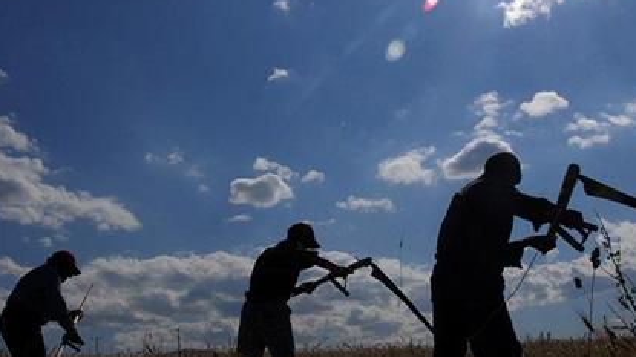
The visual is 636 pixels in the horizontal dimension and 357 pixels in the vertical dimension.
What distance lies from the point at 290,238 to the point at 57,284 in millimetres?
2707

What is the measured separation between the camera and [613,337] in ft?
8.53

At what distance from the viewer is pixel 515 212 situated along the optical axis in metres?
5.28

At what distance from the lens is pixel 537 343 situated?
16.7 meters

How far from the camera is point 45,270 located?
8822 millimetres

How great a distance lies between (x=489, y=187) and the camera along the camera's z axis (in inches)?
208

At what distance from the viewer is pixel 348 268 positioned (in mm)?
8304

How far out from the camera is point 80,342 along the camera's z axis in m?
8.49

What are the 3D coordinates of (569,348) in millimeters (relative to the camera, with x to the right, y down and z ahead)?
(4618, 3129, 13709)

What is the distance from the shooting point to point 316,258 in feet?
28.2

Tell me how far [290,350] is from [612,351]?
18.5ft

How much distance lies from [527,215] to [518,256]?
1.02 ft

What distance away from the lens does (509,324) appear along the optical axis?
5.10 meters

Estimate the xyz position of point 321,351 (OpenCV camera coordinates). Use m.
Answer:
(0.07, 3.86, 16.82)

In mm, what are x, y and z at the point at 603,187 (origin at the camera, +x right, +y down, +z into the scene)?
(1576, 52, 4128)
